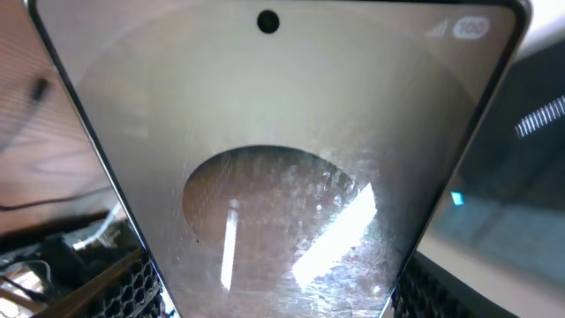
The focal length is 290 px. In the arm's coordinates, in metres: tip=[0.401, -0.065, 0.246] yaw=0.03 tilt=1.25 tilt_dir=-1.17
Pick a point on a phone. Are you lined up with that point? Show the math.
Phone: pixel (281, 114)
Where the gripper would land if lowered straight down: (281, 261)
Error right in the picture ≈ 0.032 m
Error up in the picture ≈ 0.033 m
Picture right, in the arm's axes = (cos(yaw), sin(yaw)) = (cos(0.03), sin(0.03)) = (1.000, 0.030)
Picture up, in the arm's axes = (-sin(yaw), cos(yaw)) = (-0.030, 1.000)
Move = error right × picture right + error up × picture up = 0.032 × (1.000, 0.030) + 0.033 × (-0.030, 1.000) = (0.031, 0.034) m
Target = tip + move = (0.401, -0.065) + (0.031, 0.034) = (0.432, -0.031) m
Length of the move = √(0.031² + 0.034²) = 0.046 m
Lined up (within 0.02 m)? 0.046 ≥ 0.02, so no
